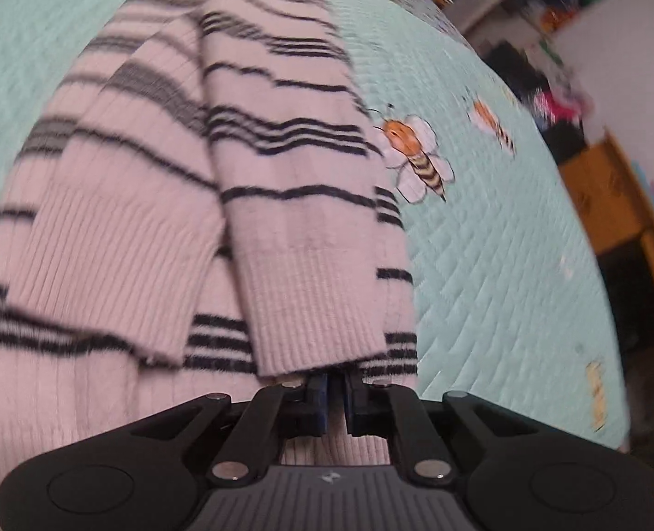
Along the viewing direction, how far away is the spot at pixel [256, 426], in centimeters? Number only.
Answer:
7.5
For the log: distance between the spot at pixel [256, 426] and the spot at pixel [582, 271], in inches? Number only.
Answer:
23.4
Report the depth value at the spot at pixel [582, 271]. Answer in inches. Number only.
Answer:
18.2
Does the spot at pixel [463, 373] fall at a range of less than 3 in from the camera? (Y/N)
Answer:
N
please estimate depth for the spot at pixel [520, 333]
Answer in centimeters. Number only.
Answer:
26.3
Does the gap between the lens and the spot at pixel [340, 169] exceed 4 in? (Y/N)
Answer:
Y
